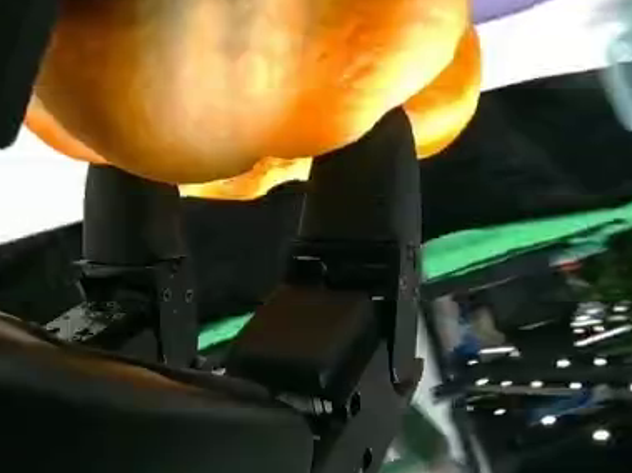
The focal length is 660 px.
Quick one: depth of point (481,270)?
I'd estimate 136.0 cm.
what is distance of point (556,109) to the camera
Depth: 90.4 cm.
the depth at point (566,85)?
90.5 cm from the camera.
